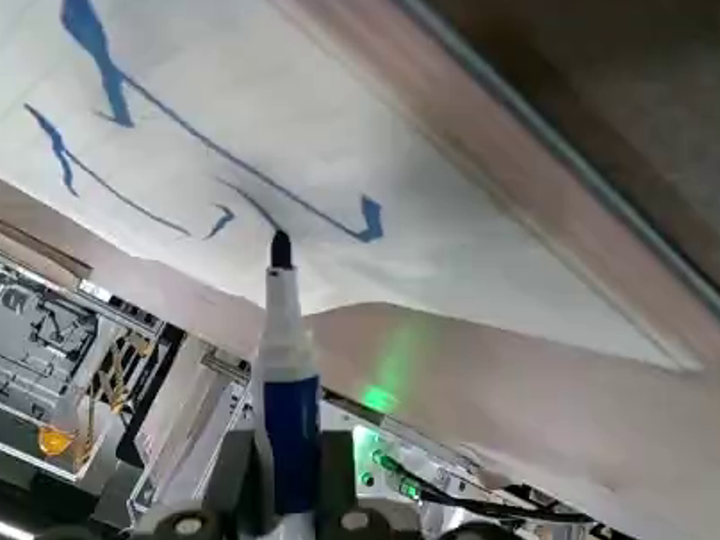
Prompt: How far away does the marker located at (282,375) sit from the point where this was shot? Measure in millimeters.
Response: Around 141 millimeters.

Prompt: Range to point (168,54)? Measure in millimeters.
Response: Approximately 80 millimeters.

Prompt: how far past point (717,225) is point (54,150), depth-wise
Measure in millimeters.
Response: About 74 millimeters.

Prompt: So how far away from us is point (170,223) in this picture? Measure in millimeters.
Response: It's roughly 174 millimeters from the lens.

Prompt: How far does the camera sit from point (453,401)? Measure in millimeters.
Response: Around 348 millimeters.

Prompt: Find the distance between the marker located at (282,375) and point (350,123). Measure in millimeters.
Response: Best guess: 75 millimeters.

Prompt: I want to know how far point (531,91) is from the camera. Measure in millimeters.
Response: That's 70 millimeters.

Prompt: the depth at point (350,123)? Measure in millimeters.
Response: About 78 millimeters from the camera.

